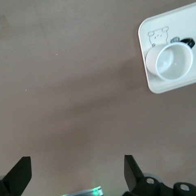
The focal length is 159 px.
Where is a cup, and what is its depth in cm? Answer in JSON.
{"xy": [170, 61], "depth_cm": 47.0}
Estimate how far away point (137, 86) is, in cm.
49.1
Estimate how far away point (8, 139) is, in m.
0.531
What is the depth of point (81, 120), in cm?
51.9
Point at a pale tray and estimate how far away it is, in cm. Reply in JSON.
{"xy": [185, 20], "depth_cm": 43.6}
